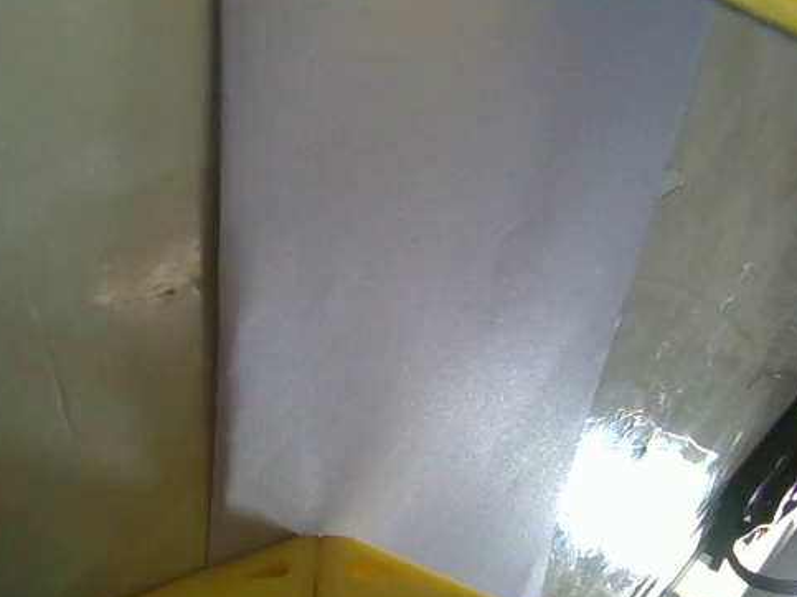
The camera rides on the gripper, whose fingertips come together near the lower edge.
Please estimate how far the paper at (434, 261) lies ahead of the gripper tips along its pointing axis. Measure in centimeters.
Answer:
About 1.1 cm, forward only.
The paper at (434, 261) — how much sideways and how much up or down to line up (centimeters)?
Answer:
Shift 1.6 cm right and 4.3 cm up.
